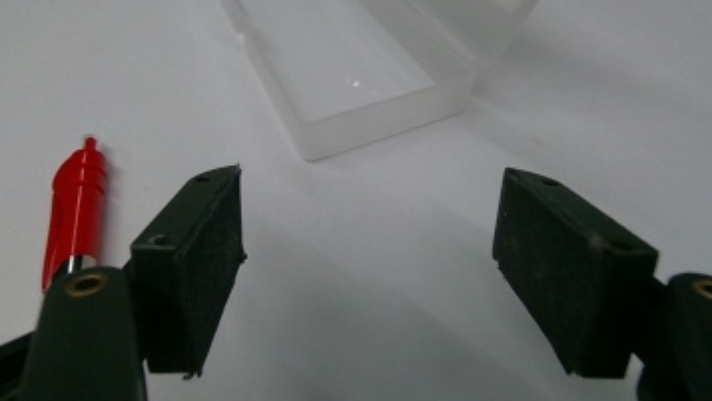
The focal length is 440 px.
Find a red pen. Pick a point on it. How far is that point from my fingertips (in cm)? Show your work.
Where the fingertips would meet: pixel (360, 188), depth ≈ 11.2 cm
Red pen: pixel (76, 202), depth ≈ 13.5 cm
Forward = object depth - fingertip depth = 13.5 - 11.2 = 2.3 cm
Right of the fingertips ≈ -8.7 cm
Down from the fingertips ≈ 0.6 cm
Distance = sqrt(forward^2 + right^2 + down^2) = sqrt(2.3^2 + (-8.7)^2 + 0.6^2) = 9.0 cm
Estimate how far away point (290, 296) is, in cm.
12.2
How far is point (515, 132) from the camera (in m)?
0.162
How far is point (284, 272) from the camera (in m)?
0.127
